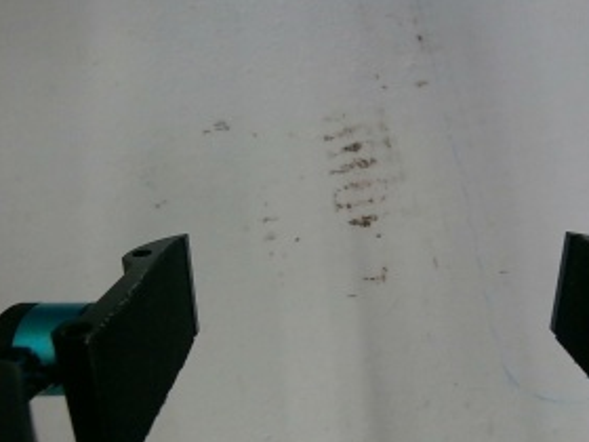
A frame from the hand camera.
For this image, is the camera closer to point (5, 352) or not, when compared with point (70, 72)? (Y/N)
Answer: Y
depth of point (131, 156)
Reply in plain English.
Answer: It's 28.1 centimetres away.
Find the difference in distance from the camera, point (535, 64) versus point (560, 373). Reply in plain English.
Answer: by 4.1 centimetres
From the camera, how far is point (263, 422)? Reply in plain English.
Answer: Close to 24.4 centimetres.
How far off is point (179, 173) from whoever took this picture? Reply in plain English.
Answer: I'd say 27.7 centimetres.
